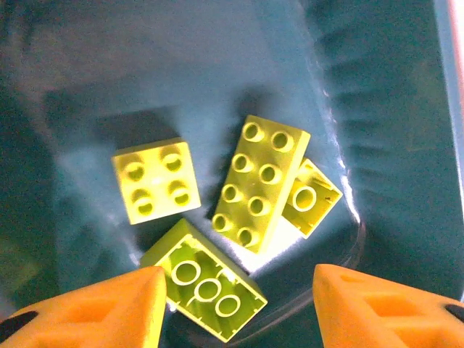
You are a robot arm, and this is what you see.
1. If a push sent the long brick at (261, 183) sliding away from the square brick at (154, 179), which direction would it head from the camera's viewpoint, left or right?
right
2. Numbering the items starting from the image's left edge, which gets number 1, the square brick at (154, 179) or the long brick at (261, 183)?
the square brick
